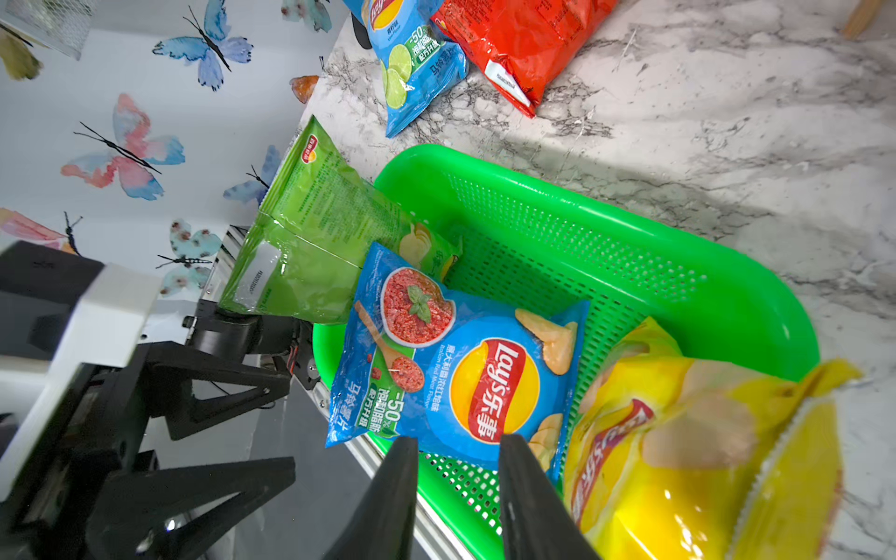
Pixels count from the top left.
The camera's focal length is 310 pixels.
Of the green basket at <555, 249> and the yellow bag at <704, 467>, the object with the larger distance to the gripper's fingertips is the green basket.
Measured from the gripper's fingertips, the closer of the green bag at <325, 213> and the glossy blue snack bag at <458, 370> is the glossy blue snack bag.
